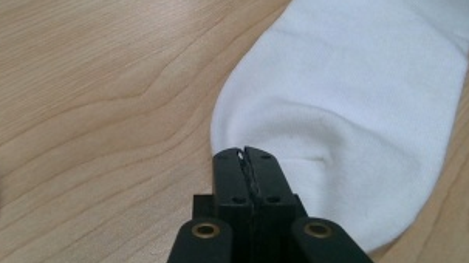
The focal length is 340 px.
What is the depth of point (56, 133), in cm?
12.5
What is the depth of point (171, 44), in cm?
14.8
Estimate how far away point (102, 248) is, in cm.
10.4
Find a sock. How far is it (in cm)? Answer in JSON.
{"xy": [339, 99], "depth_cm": 10.9}
